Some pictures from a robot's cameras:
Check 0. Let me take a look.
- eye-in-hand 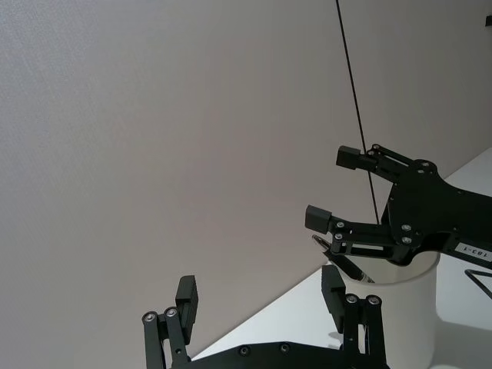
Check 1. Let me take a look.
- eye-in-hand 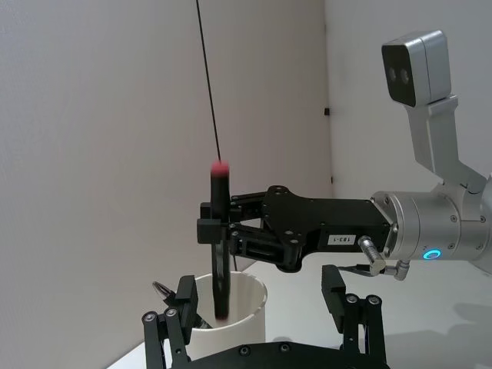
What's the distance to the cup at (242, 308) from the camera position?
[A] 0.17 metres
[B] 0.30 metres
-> B
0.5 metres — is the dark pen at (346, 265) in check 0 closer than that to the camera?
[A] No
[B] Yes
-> B
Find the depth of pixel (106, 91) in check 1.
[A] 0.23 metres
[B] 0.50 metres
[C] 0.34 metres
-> C
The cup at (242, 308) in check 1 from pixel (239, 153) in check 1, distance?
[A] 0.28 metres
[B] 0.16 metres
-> A
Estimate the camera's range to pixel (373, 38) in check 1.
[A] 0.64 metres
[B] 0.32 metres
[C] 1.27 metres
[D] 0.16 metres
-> A
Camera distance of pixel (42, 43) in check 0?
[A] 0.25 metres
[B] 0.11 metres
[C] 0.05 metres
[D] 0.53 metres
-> A
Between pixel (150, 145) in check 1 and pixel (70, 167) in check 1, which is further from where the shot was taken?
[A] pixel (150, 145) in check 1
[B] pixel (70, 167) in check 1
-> A
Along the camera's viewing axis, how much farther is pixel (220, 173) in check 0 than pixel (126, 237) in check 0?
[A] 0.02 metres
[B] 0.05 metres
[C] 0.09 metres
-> B
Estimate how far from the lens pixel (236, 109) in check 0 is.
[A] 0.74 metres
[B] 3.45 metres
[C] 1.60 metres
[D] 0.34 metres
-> D
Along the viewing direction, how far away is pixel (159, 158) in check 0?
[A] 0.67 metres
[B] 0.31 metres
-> B
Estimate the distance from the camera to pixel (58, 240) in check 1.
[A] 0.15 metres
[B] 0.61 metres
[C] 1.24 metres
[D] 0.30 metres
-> D
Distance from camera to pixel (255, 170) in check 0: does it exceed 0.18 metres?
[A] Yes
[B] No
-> A
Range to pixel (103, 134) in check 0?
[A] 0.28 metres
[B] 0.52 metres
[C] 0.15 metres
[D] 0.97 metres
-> A
